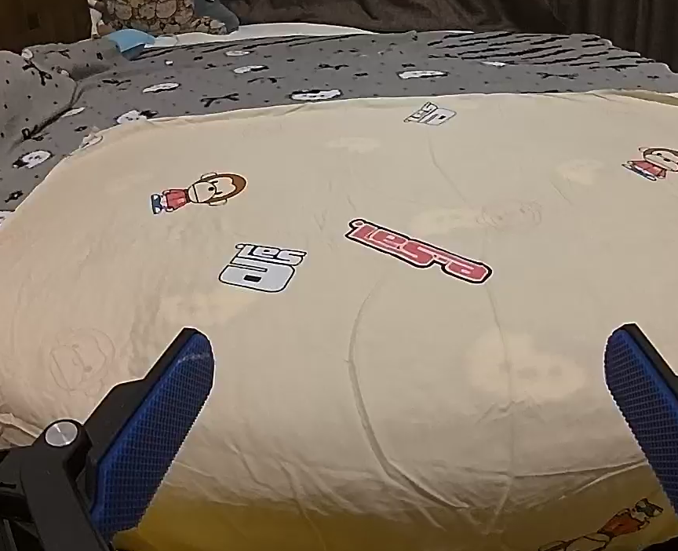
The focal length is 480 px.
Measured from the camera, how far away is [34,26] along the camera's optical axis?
3.938 feet

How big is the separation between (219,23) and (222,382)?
1655mm

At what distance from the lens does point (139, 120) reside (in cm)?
77.8

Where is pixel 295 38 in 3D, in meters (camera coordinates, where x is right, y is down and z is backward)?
(-0.153, -0.722, -1.370)

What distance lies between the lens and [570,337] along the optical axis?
1.038ft

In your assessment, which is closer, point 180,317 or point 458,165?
point 180,317

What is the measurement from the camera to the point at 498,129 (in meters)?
0.640

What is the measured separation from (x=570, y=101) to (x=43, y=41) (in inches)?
61.72

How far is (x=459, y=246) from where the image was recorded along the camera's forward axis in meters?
0.423

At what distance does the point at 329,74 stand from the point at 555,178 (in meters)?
0.605

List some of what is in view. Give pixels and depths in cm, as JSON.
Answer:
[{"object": "cream cartoon-print quilt", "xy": [412, 240], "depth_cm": 43.8}]

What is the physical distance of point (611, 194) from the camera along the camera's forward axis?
18.47 inches

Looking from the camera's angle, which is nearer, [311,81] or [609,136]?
[609,136]

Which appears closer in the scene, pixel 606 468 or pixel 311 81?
pixel 606 468

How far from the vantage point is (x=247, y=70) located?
1.054 metres

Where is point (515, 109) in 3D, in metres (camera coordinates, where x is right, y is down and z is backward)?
(0.282, -0.264, -0.707)

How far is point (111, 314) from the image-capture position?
387mm

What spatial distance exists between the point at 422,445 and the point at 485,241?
0.211 m
